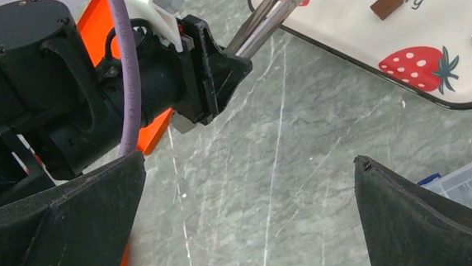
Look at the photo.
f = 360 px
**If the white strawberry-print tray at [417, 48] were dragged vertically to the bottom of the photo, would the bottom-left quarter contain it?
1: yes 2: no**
2: no

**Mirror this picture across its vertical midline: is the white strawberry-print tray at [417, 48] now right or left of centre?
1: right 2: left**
2: left

